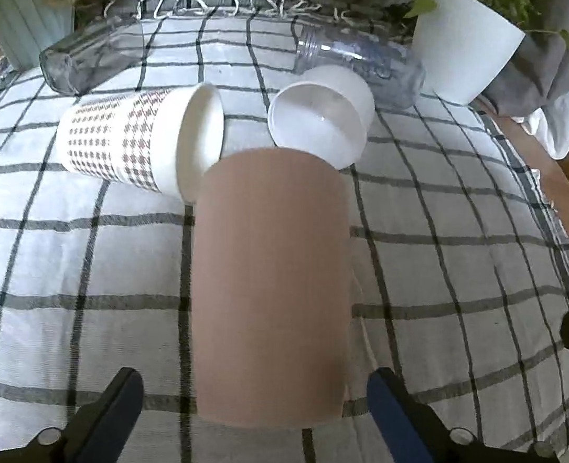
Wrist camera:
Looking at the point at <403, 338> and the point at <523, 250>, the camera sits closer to the point at <403, 338>.
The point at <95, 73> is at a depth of twenty-five centimetres.
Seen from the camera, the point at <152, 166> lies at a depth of fifteen centimetres.
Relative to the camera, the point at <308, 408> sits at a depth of nine centimetres.
